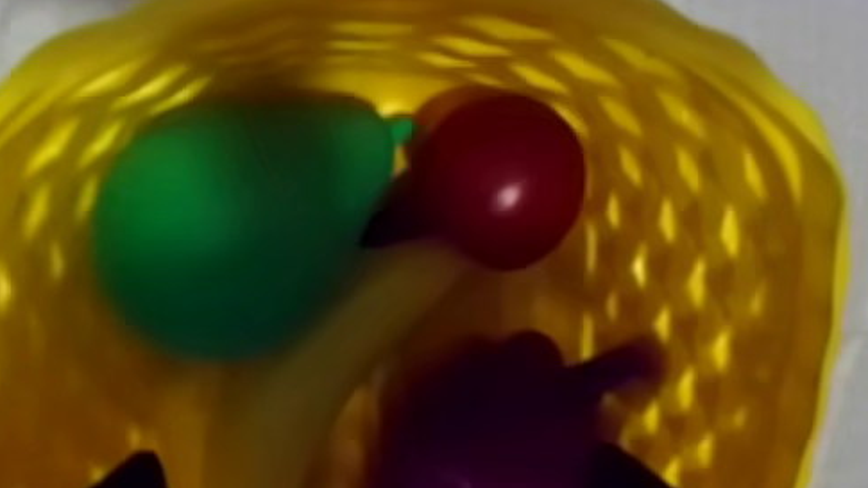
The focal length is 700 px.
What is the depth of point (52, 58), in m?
0.089
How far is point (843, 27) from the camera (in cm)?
21.2
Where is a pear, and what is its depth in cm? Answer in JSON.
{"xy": [231, 215], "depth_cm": 14.4}
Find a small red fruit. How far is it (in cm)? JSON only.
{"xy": [507, 176], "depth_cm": 17.0}
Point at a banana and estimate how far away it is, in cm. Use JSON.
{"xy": [317, 385], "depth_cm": 19.0}
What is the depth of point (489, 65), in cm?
16.7
